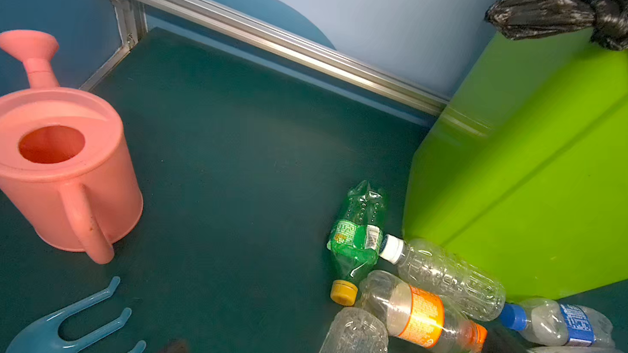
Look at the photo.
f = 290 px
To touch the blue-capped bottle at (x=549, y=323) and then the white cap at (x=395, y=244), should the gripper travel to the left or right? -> Left.
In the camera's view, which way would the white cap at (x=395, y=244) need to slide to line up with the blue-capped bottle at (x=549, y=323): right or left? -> Right.
